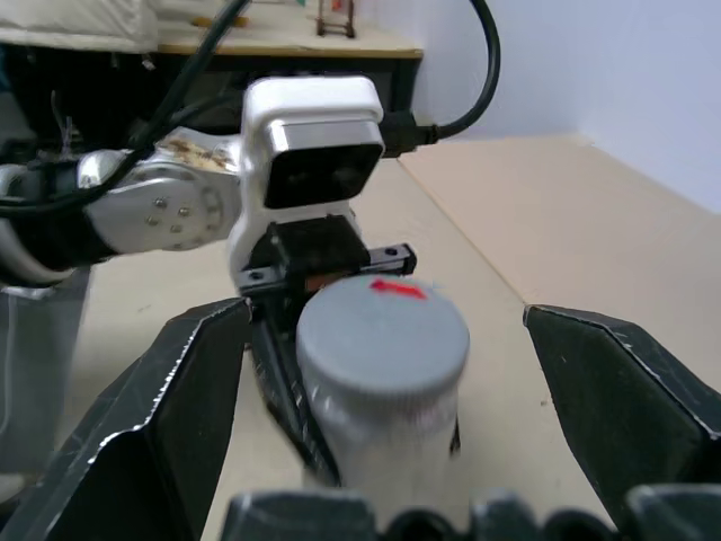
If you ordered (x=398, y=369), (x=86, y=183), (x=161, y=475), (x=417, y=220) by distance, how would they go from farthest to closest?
1. (x=417, y=220)
2. (x=86, y=183)
3. (x=398, y=369)
4. (x=161, y=475)

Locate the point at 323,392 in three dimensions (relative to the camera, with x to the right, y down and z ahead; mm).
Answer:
(-7, 30, 110)

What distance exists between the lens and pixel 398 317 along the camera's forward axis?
121 millimetres

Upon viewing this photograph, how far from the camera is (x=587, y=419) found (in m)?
0.08

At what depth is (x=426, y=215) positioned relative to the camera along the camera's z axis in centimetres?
54.0

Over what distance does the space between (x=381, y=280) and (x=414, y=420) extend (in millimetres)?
46

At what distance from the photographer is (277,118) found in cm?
14.3

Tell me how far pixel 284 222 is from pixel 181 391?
11.9cm

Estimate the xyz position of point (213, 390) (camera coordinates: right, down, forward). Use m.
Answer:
(-0.024, 0.021, 0.078)

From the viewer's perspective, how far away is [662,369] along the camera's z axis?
67 mm

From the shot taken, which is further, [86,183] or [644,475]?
[86,183]

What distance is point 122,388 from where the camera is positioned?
0.06 metres

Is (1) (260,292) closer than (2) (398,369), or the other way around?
(2) (398,369)

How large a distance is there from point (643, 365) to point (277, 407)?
0.341 ft

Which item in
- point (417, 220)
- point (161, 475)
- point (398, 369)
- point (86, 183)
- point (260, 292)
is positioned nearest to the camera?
point (161, 475)

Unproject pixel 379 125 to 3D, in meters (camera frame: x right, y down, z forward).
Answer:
(0.009, -0.054, 0.167)

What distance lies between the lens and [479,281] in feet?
1.46

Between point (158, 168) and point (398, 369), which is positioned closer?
point (398, 369)

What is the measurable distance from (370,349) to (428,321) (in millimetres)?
19

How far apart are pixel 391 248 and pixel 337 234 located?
2.6cm

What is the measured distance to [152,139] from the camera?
177mm

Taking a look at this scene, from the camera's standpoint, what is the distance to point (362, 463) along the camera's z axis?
0.379ft

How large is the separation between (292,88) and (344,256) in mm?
61
